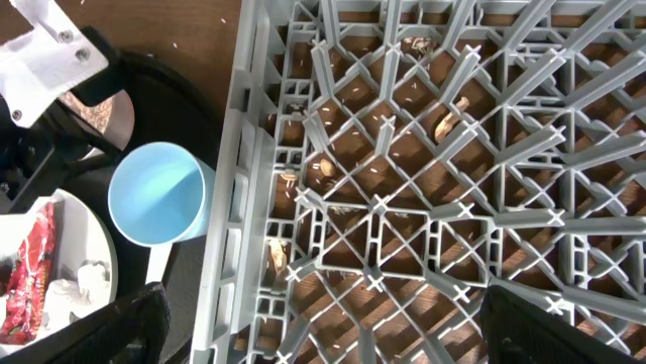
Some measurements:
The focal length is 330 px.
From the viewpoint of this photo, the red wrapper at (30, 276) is 31.5 cm away.
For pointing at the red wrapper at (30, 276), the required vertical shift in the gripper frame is down.
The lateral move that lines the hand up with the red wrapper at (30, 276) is 28.2 cm to the left.
